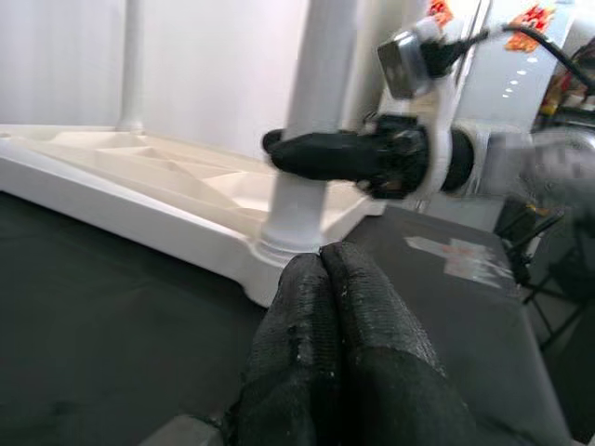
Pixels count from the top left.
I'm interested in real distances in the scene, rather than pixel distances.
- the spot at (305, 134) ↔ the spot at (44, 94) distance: 24.9 inches.
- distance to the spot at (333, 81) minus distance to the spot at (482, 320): -3.8 inches.
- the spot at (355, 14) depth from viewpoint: 8.8 inches.
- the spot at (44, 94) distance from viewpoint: 25.5 inches.
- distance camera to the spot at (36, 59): 24.5 inches.
